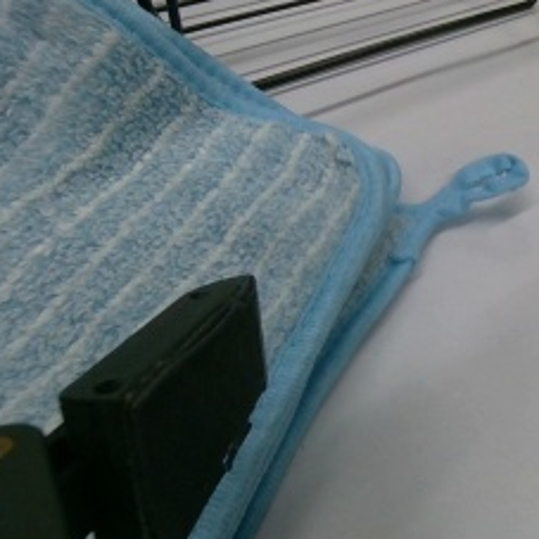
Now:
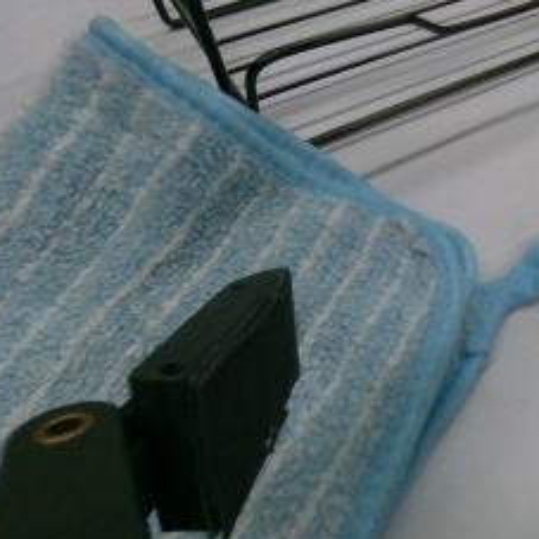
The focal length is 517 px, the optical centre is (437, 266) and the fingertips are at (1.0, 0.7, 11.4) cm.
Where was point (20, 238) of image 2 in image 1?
out of view
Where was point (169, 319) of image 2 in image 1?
[83, 223]
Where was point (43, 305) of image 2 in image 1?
out of view
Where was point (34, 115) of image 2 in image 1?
out of view
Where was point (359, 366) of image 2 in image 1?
[279, 258]
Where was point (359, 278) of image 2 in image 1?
[283, 186]
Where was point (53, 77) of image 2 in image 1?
out of view
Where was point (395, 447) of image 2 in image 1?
[312, 322]
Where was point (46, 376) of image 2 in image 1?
out of view
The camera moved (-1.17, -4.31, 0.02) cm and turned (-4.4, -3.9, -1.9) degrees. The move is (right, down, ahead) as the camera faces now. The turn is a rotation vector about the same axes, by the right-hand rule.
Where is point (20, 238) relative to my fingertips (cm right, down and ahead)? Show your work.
Match in image 1: out of view, so can't triangulate
Depth ≈ 14.9 cm
Right of the camera ≈ -12.2 cm
Down from the camera ≈ -0.8 cm
From the fingertips = (right, down, depth) - fingertips = (-12.2, -0.8, 14.9) - (1.0, 0.7, 11.4) = (-13.2, -1.5, 3.5) cm
Between the fingers? no
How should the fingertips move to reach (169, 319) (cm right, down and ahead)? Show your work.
Match in image 1: (83, 223)
Lens distortion: small
With the camera's turn undone = (83, 223) rotated by (4.4, 3.9, 1.9) degrees = (131, 175)
Shift in y = 175 - 319 = -144 px
Pixels from centre = 175 - 266 = -91 px
Depth = (focal length · move down - pixels from centre · move ahead) / shift = (517 · (-4.31) - (-91) · 0.02) / (-144) = (-2228.27 - (-1.82)) / (-144) = -2226.45 / (-144) = 15.5 cm
Right of the camera = (x - centre x) · depth / focal length = (169 - 437) · 15.5 / 517 = -8.0 cm
Down from the camera = (y - centre y) · depth / focal length = (319 - 266) · 15.5 / 517 = 1.6 cm
From the fingertips = (right, down, depth) - fingertips = (-8.0, 1.6, 15.5) - (1.0, 0.7, 11.4) = (-9.0, 0.9, 4.1) cm
Between the fingers? no
